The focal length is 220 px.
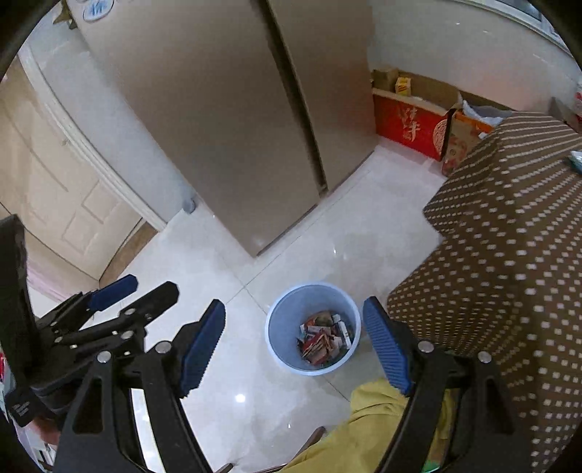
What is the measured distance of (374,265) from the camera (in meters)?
0.82

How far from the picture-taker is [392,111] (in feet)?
3.17

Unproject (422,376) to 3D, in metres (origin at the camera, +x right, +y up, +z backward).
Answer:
(0.044, -0.044, -0.056)

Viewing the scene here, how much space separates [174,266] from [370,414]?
3.850ft

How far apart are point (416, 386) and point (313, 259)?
856mm

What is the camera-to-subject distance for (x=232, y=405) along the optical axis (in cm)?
67.4

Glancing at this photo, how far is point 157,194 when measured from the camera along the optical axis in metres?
1.16

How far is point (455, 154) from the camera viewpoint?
78.0 centimetres

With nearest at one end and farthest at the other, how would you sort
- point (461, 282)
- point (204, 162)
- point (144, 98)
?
point (461, 282)
point (144, 98)
point (204, 162)

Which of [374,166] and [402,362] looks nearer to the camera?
[402,362]

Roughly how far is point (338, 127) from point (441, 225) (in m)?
0.71

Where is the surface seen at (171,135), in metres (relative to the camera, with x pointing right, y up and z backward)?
(-0.307, 0.275, -0.459)

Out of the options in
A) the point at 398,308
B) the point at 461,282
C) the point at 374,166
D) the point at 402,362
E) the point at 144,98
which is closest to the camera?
the point at 402,362

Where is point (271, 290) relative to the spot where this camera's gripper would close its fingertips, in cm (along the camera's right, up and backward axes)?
(-8.5, -15.3, -75.8)

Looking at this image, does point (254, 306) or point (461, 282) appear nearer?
point (461, 282)

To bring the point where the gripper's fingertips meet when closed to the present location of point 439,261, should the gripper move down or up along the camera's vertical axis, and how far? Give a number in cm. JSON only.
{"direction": "up", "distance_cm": 2.1}

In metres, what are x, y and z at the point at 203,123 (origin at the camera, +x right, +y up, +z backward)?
(-0.236, 0.317, -0.497)

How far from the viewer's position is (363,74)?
735 mm

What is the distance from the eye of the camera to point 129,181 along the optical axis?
0.98 metres

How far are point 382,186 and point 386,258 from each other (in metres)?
0.39

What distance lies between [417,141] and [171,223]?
1.58 m

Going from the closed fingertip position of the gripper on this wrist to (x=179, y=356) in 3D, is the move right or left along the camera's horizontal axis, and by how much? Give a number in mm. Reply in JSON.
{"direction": "left", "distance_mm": 43}

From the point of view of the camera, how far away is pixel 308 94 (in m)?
0.64

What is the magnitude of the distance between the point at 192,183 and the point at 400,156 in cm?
105.1

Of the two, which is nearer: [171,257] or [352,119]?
[352,119]

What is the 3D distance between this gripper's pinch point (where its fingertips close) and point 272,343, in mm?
468

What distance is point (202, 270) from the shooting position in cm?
104.4
